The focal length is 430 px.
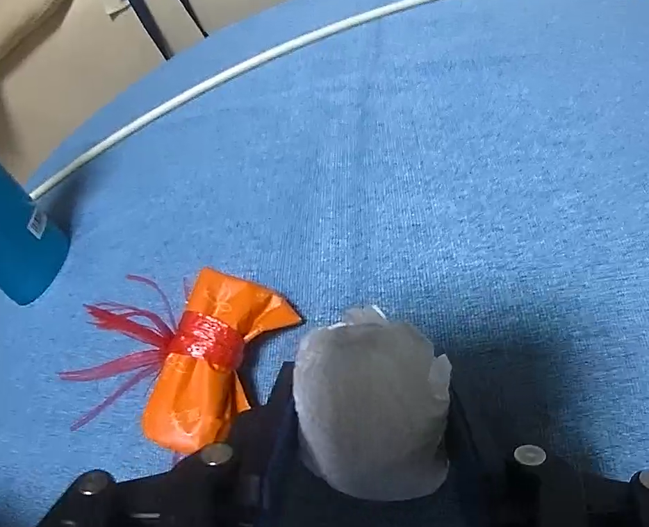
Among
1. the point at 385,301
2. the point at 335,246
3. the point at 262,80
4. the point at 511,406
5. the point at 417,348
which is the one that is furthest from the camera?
the point at 262,80

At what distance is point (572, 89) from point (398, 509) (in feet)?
0.74

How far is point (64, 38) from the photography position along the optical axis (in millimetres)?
518

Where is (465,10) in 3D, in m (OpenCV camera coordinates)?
(0.111, -0.208, 0.291)

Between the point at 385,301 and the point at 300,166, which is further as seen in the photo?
the point at 300,166

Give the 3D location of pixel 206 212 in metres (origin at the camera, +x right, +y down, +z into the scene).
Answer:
(-0.065, -0.027, 0.226)

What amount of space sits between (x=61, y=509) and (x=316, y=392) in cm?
6.3

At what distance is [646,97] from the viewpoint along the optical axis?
175 millimetres

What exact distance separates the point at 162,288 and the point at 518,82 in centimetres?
22.5

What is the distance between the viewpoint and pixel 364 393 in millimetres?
93

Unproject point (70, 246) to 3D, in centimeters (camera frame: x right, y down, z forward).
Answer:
(-17.9, -1.1, 26.1)

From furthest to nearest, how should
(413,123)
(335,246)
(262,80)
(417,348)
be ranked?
(262,80) > (413,123) > (335,246) > (417,348)

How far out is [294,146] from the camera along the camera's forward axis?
0.774ft

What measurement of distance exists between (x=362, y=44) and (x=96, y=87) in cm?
51.0

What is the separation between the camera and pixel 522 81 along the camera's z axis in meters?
0.21

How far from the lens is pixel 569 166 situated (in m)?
0.17

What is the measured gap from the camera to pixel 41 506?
146 millimetres

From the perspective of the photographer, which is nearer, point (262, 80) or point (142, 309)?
point (142, 309)

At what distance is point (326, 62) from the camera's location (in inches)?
11.56

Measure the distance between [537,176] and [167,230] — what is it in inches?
7.61

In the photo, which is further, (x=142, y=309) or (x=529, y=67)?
(x=529, y=67)

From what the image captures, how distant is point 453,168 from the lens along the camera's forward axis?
0.612ft

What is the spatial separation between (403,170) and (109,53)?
57.5cm
